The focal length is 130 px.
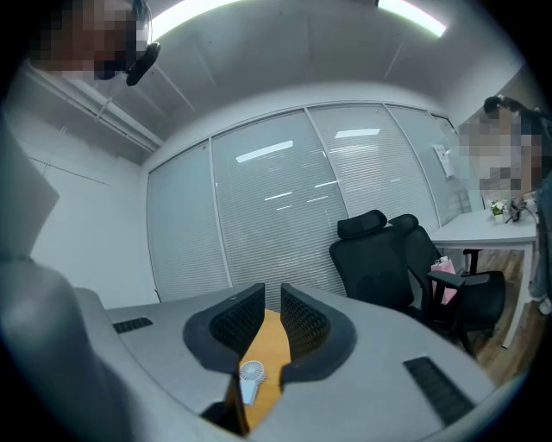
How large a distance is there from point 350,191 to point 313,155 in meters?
0.46

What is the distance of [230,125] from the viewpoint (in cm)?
126.6

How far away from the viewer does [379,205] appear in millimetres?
958

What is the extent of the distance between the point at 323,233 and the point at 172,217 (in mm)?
1551

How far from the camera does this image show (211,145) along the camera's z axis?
128.3cm

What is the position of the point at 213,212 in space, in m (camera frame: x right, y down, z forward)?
(-0.580, -0.057, 1.165)

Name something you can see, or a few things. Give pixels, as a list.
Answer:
- fan (251, 374)

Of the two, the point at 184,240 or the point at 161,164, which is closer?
the point at 184,240

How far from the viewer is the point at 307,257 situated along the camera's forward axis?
1.00 meters

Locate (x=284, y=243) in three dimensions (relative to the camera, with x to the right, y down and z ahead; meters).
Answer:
(0.075, 0.203, 1.042)

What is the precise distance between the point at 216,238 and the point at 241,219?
305 millimetres

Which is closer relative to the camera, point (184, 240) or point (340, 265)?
point (340, 265)

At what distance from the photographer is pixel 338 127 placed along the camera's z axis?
1.11 m

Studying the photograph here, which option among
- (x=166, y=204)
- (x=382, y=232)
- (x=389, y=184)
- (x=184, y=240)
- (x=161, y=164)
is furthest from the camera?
(x=161, y=164)

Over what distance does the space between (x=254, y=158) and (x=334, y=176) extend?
759 mm

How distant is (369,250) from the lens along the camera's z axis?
747 mm

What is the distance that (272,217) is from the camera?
3.554ft

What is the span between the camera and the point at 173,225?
1226 mm
